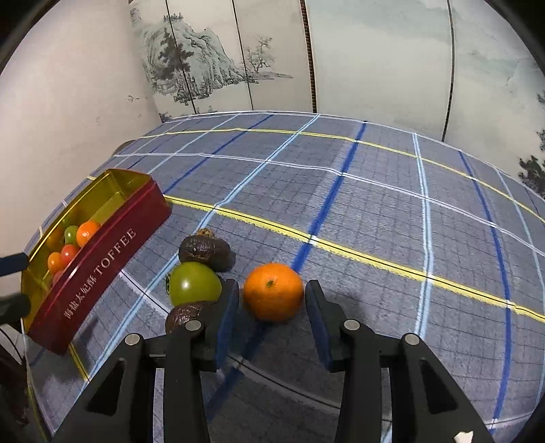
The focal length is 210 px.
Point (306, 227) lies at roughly 0.18 m from the camera.
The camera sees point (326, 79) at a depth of 0.58 m.
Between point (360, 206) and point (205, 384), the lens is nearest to point (205, 384).
